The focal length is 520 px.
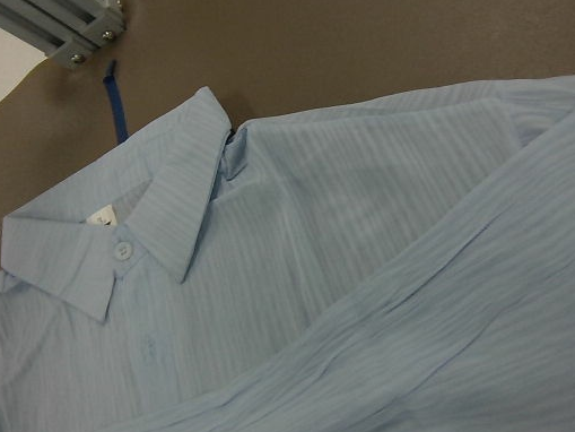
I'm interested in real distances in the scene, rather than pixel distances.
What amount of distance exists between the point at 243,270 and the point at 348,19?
164 millimetres

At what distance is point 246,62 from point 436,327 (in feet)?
0.68

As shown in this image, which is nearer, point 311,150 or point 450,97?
point 450,97

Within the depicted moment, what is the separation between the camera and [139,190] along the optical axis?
363mm

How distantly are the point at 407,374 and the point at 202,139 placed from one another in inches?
7.55

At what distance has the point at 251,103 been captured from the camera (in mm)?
334

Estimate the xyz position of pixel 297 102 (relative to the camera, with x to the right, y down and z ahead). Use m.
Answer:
(0.006, -0.070, 0.318)

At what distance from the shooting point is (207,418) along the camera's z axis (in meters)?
0.29

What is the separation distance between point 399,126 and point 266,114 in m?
0.09

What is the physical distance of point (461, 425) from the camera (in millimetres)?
228

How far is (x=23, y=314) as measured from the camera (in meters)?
0.39

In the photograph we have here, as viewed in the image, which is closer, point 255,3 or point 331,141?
point 331,141

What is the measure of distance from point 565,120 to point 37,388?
360mm

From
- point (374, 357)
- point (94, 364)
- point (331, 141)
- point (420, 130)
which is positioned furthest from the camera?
point (94, 364)

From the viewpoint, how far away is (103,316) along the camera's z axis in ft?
1.14

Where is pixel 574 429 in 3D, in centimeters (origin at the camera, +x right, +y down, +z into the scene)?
(11.5, 8.5, 20.7)

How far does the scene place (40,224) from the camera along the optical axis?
394mm

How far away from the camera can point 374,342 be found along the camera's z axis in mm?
256

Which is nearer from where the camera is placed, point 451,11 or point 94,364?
point 451,11

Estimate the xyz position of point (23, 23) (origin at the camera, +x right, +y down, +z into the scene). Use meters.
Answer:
(-0.186, -0.136, 0.371)

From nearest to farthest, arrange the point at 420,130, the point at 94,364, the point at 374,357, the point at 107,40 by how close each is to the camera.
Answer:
1. the point at 374,357
2. the point at 420,130
3. the point at 94,364
4. the point at 107,40

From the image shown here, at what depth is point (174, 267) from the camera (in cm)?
32.8

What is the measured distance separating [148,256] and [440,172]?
0.19 metres
